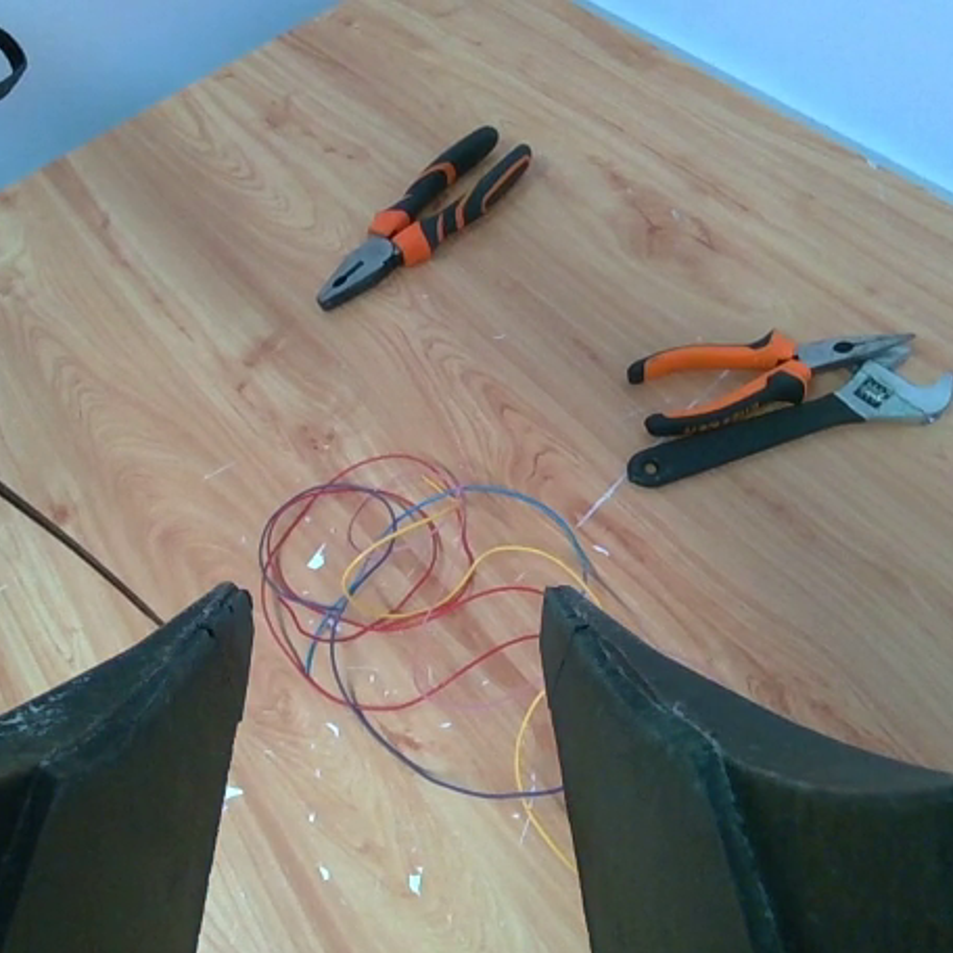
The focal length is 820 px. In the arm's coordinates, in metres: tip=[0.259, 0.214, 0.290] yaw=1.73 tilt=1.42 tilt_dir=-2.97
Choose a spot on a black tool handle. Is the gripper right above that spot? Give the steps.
Black tool handle: at (682, 458)
Where the gripper would land: (461, 842)
Gap right in the picture ≈ 0.134 m
Gap up in the picture ≈ 0.198 m
Picture right, in the arm's axes = (cos(yaw), sin(yaw)) = (cos(1.73), sin(1.73)) = (-0.159, 0.987)
Picture up, in the arm's axes = (-sin(yaw), cos(yaw)) = (-0.987, -0.159)
Move = gap right × picture right + gap up × picture up = 0.134 × (-0.159, 0.987) + 0.198 × (-0.987, -0.159) = (-0.217, 0.101) m
Target = tip + move = (0.259, 0.214) + (-0.217, 0.101) = (0.042, 0.315) m
Length of the move = √((-0.217)² + 0.101²) = 0.239 m
Lined up (within 0.02 m)? 0.239 ≥ 0.02, so no
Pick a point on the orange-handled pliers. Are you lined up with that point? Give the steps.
Orange-handled pliers: at (788, 360)
Where the gripper would land: (461, 842)
Gap right in the picture ≈ 0.204 m
Gap up in the picture ≈ 0.253 m
Picture right, in the arm's axes = (cos(yaw), sin(yaw)) = (cos(1.73), sin(1.73)) = (-0.159, 0.987)
Picture up, in the arm's axes = (-sin(yaw), cos(yaw)) = (-0.987, -0.159)
Move = gap right × picture right + gap up × picture up = 0.204 × (-0.159, 0.987) + 0.253 × (-0.987, -0.159) = (-0.282, 0.161) m
Target = tip + move = (0.259, 0.214) + (-0.282, 0.161) = (-0.023, 0.375) m
Length of the move = √((-0.282)² + 0.161²) = 0.325 m
Lined up (within 0.02 m)? 0.325 ≥ 0.02, so no
